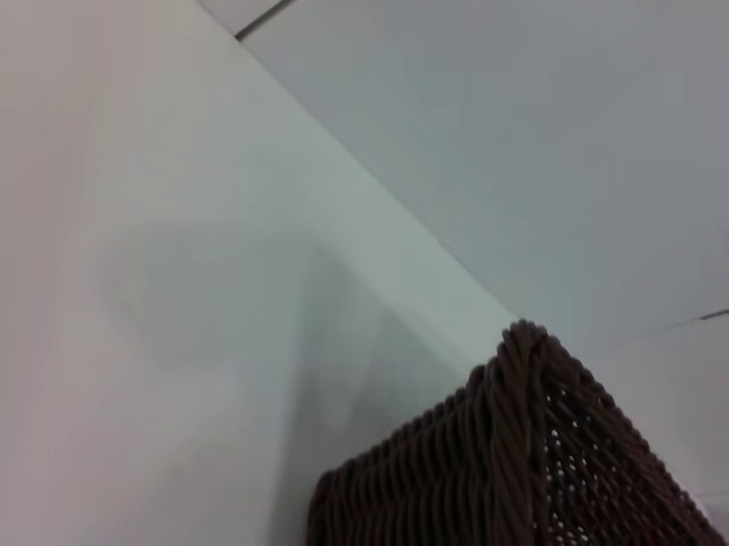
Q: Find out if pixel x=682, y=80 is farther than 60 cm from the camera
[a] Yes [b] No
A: b
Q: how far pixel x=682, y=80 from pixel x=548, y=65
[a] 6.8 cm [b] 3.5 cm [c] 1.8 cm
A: a
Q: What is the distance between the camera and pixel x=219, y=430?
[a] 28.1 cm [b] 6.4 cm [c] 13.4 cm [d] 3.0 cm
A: a
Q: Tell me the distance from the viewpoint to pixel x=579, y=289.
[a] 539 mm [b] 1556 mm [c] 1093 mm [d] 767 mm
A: a
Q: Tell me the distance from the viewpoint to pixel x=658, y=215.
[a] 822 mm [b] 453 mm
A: b
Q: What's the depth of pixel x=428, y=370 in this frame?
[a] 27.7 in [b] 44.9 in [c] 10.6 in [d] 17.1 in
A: d
